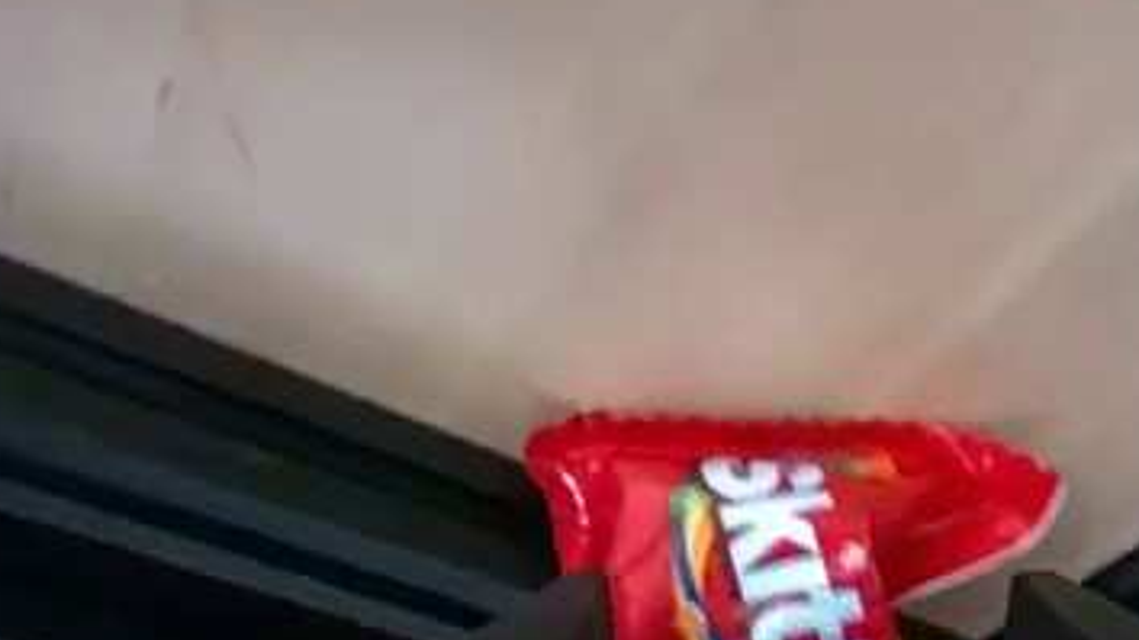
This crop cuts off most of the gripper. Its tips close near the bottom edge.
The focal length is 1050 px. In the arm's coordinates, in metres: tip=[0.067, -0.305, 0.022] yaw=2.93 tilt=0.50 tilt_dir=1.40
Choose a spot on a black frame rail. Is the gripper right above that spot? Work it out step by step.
Black frame rail: at (75, 368)
Where the gripper would land: (802, 413)
Gap right in the image ≈ -0.080 m
Gap up in the image ≈ 0.017 m
Image right, in the arm's axes = (cos(yaw), sin(yaw)) = (cos(2.93), sin(2.93)) = (-0.978, 0.210)
Image up, in the arm's axes = (-sin(yaw), cos(yaw)) = (-0.210, -0.978)
Move = gap right × image right + gap up × image up = -0.080 × (-0.978, 0.210) + 0.017 × (-0.210, -0.978) = (0.075, -0.033) m
Goal = tip + move = (0.067, -0.305) + (0.075, -0.033) = (0.142, -0.338) m
Distance to move = √(0.075² + (-0.033)²) = 0.082 m
Lined up (within 0.02 m)? 0.082 ≥ 0.02, so no
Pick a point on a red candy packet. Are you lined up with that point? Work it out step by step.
Red candy packet: at (799, 551)
Where the gripper would land: (802, 413)
Gap right in the image ≈ -0.001 m
Gap up in the image ≈ -0.008 m
Image right, in the arm's axes = (cos(yaw), sin(yaw)) = (cos(2.93), sin(2.93)) = (-0.978, 0.210)
Image up, in the arm's axes = (-sin(yaw), cos(yaw)) = (-0.210, -0.978)
Move = gap right × image right + gap up × image up = -0.001 × (-0.978, 0.210) + (-0.008) × (-0.210, -0.978) = (0.003, 0.008) m
Goal = tip + move = (0.067, -0.305) + (0.003, 0.008) = (0.070, -0.297) m
Distance to move = √(0.003² + 0.008²) = 0.009 m
Lined up (within 0.02 m)? 0.009 < 0.02, so yes
